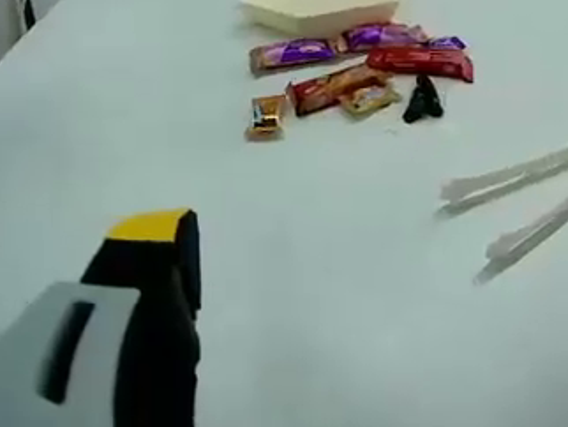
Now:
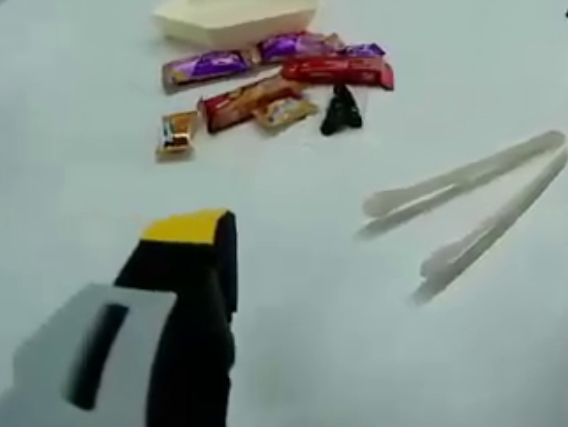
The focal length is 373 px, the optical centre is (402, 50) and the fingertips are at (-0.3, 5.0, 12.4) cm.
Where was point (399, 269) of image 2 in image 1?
[467, 250]
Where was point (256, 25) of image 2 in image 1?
[342, 15]
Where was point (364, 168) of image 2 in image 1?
[442, 155]
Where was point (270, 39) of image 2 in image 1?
[356, 29]
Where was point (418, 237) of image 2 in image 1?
[488, 221]
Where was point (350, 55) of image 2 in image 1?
[432, 47]
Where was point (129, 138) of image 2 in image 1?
[218, 119]
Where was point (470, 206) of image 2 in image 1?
[538, 196]
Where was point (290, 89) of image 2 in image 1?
[375, 77]
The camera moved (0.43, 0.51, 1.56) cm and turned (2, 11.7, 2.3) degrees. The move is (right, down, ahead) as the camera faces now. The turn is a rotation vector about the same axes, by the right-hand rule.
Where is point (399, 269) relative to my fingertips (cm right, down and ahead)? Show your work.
Same point in image 1: (467, 250)
Lens distortion: too large to triangulate
Estimated depth ~ 14.9 cm
Right of the camera ~ -0.1 cm
Down from the camera ~ 9.9 cm
From the fingertips = (right, down, depth) - fingertips = (-0.1, 9.9, 14.9) - (-0.3, 5.0, 12.4) = (0.2, 4.9, 2.5) cm
Between the fingers? no
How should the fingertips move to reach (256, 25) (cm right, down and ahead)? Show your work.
Same point in image 1: (342, 15)
Lens distortion: small
Without the rotation = (342, 15) rotated by (-2, -11.7, -2.3) degrees = (259, 31)
Shift in y = 31 - 25 = 6 px, too small to triangulate
Estimated depth ~ 33.8 cm
Right of the camera ~ -14.0 cm
Down from the camera ~ -2.4 cm
From the fingertips = (right, down, depth) - fingertips = (-14.0, -2.4, 33.8) - (-0.3, 5.0, 12.4) = (-13.7, -7.4, 21.4) cm
Between the fingers? no
